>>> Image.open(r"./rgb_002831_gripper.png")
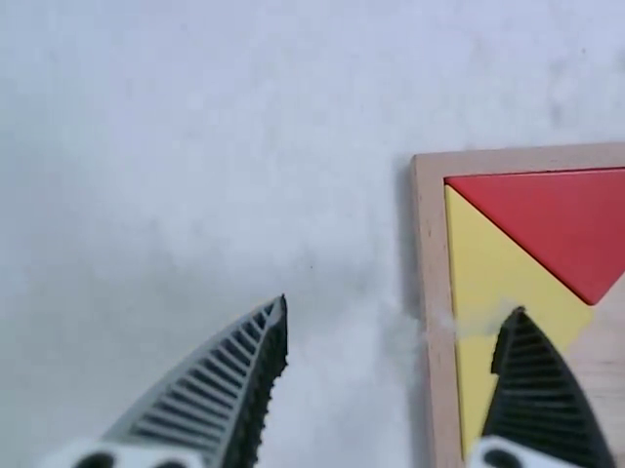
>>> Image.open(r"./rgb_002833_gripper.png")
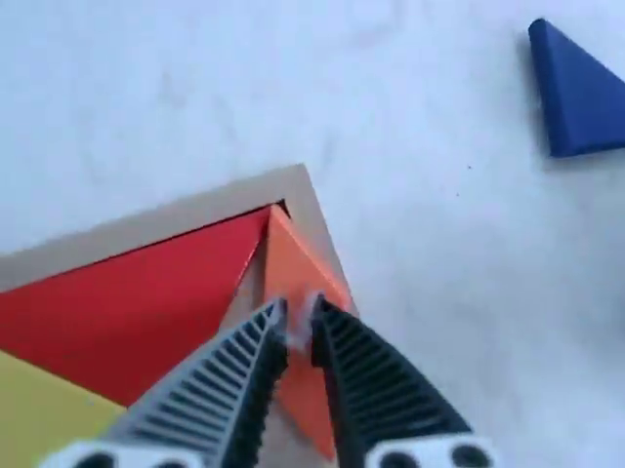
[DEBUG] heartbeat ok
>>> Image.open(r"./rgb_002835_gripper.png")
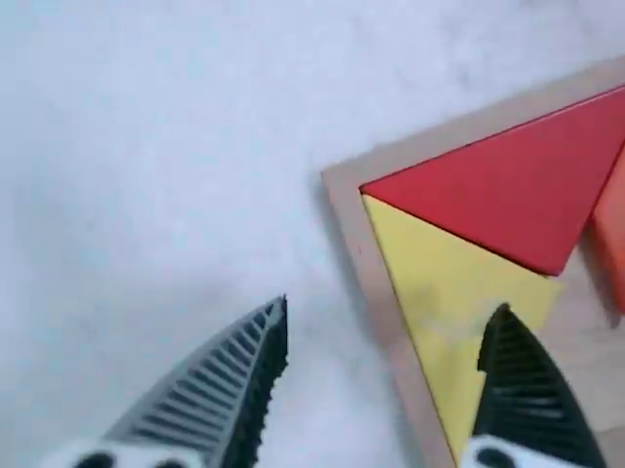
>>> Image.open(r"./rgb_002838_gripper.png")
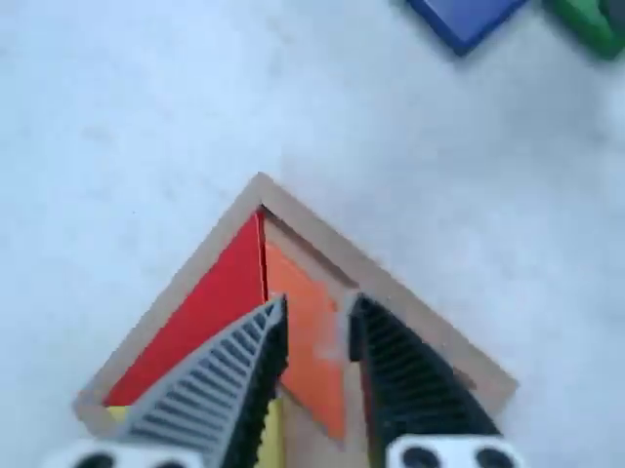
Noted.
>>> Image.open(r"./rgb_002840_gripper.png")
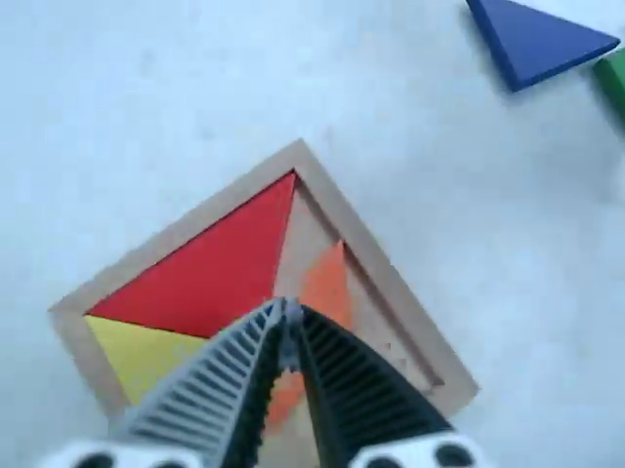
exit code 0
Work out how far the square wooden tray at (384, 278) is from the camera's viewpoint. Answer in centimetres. 17.4
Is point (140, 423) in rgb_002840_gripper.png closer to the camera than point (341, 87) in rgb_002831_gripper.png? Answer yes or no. Yes
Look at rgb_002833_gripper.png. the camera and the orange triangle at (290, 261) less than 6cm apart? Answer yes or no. No
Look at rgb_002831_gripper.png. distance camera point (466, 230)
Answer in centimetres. 16.1
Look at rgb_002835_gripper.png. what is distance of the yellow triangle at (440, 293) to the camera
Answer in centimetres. 14.0
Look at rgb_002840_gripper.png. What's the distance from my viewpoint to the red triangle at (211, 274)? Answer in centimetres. 17.1
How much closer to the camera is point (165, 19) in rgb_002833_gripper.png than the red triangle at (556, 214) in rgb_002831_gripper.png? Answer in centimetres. 2.1
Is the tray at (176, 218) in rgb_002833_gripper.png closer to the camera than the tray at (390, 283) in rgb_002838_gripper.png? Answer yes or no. Yes
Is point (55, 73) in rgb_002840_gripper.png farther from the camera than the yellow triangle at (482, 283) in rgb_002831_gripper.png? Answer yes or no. Yes
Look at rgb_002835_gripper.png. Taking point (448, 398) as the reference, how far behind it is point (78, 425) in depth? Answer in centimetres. 2.5
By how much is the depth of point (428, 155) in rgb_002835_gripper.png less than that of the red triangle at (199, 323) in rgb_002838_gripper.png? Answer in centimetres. 2.5
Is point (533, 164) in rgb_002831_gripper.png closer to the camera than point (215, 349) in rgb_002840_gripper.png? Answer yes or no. No
